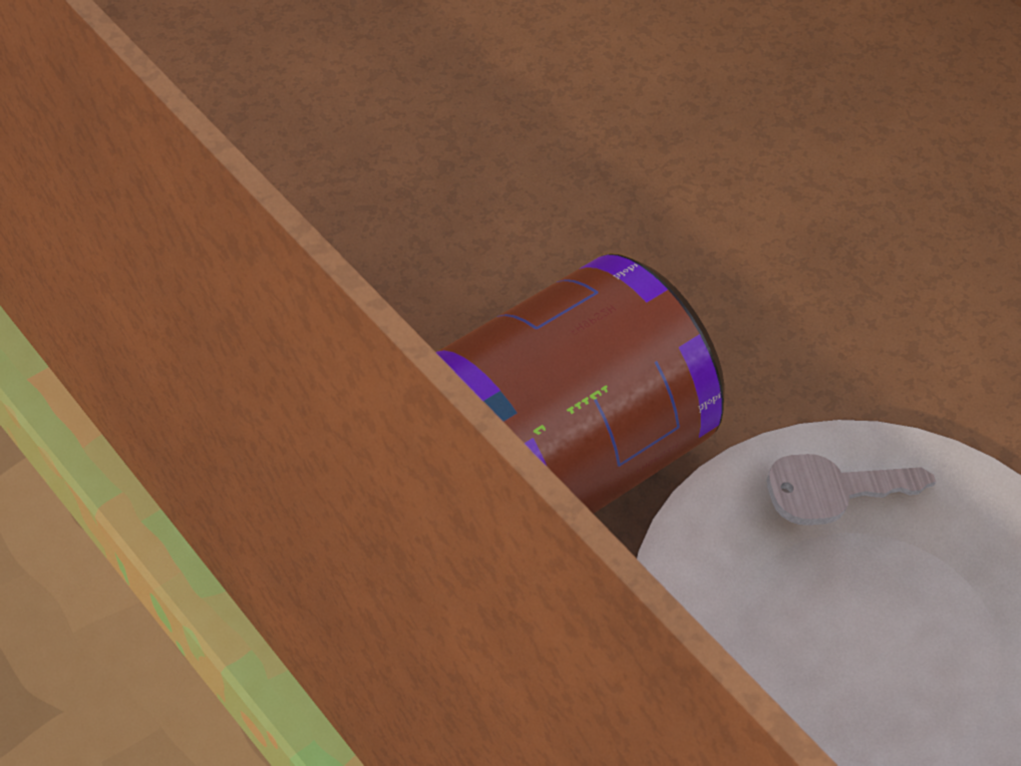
Q: From this vantage point, how far off is the key seen at 833,487?
(a) 54.1 cm (b) 195.7 cm (c) 102.9 cm
A: (a) 54.1 cm
Q: Looking at this photo, what's the depth of point 60,553?
(a) 153.2 cm (b) 78.2 cm
A: (a) 153.2 cm
Q: point 66,362 vs point 885,105, which is further away
(a) point 885,105 (b) point 66,362
A: (a) point 885,105
Q: How far do you reckon the key seen at 833,487 is from point 60,553?
(a) 110.8 cm (b) 55.9 cm
A: (a) 110.8 cm
Q: What's the additional depth of point 10,758 compared with point 908,630?
(a) 189.6 cm (b) 88.1 cm
A: (b) 88.1 cm
Q: Let me know the depth of point 976,568.
(a) 84.9 cm (b) 54.1 cm
A: (b) 54.1 cm
Q: Depth reading at point 700,570?
(a) 53.5 cm (b) 215.4 cm (c) 107.3 cm
A: (a) 53.5 cm
Q: Next, the distance between point 66,362 and point 10,758.
(a) 92.3 cm (b) 22.7 cm (c) 45.8 cm
A: (a) 92.3 cm
